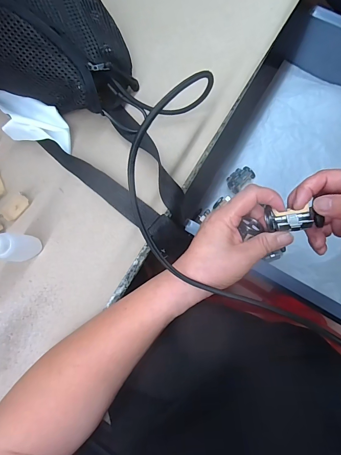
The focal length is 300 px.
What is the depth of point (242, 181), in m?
0.543
